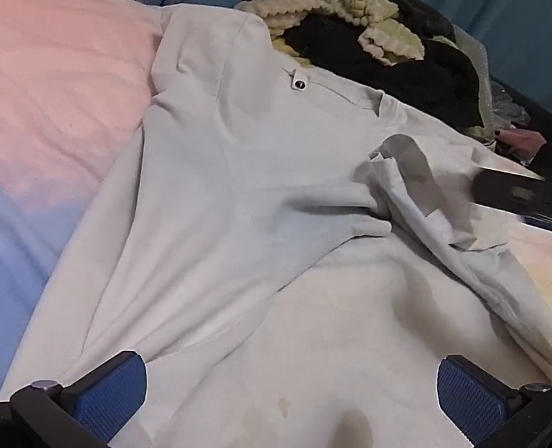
Relative to the camera, the spot at pixel (40, 174) sits at a depth of 9.2 inches.
Relative to the camera, the spot at pixel (305, 341) sits at a depth of 8.7 inches.
Relative to the camera, the spot at pixel (427, 55) sits at a depth of 46.5 inches.
